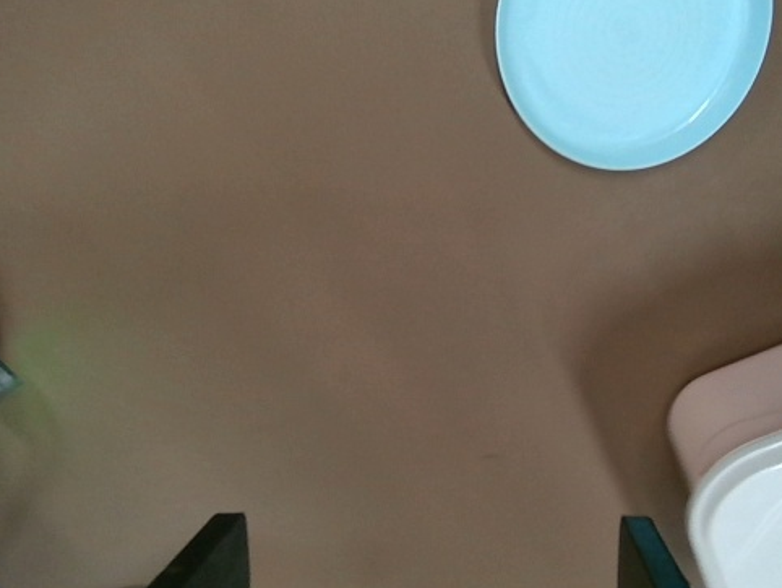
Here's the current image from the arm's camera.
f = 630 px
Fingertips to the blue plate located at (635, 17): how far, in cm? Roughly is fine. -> 39 cm.
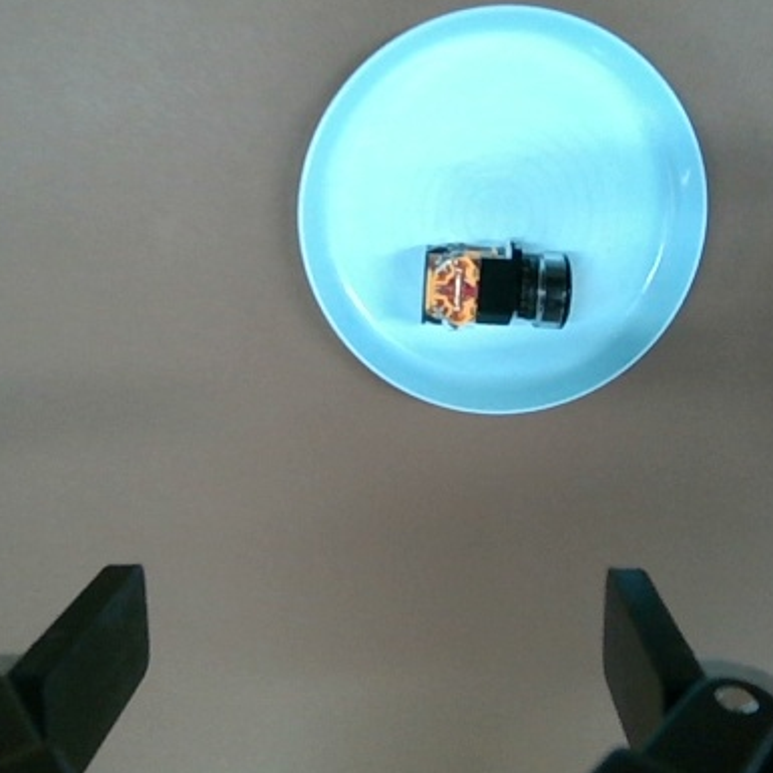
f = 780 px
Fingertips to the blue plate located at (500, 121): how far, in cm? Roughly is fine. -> 25 cm.
